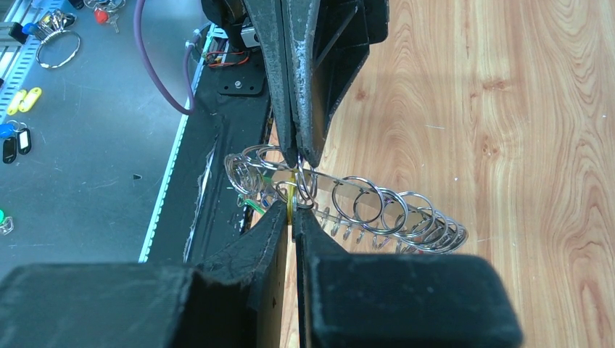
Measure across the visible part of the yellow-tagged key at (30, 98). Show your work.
Actual size ≈ 4.8 cm
Edges: (21, 111), (39, 87)
Size in the image = √((39 − 21)² + (111 − 87)²) = 30 px
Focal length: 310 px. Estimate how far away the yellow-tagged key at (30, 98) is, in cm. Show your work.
Depth = focal length × actual size / size in the image = 310 × 4.8 / 30 = 49.6 cm
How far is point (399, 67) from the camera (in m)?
0.428
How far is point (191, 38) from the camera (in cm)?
51.3
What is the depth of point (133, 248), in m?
0.402
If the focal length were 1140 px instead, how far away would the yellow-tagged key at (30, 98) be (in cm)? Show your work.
Depth = focal length × actual size / size in the image = 1140 × 4.8 / 30 = 182.4 cm
